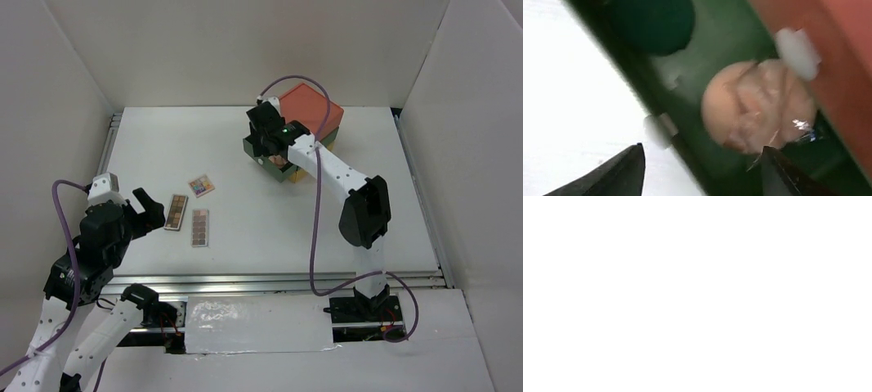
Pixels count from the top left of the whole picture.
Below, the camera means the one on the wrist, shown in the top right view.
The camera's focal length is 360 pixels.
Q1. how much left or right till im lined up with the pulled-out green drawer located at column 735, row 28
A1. The sideways correction needed to align the end effector with the pulled-out green drawer located at column 735, row 28 is 1.8 cm to the right.

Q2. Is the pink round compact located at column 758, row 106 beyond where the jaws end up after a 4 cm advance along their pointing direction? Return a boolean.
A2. true

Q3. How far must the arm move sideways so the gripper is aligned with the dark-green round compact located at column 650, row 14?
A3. Taken left-right from the claw, the dark-green round compact located at column 650, row 14 is located 3.7 cm to the left.

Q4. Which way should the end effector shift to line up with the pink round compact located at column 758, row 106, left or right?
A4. Horizontally, the pink round compact located at column 758, row 106 is offset from the gripper to the right.

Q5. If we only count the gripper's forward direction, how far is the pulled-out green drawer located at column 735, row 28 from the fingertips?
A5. Counting only the direction the gripper points, the pulled-out green drawer located at column 735, row 28 is ahead of the jaw tips by 11.8 cm.

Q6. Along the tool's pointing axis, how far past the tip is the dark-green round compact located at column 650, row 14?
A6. Depth-wise, along the approach, the dark-green round compact located at column 650, row 14 lies in front of the fingers by 11.4 cm.

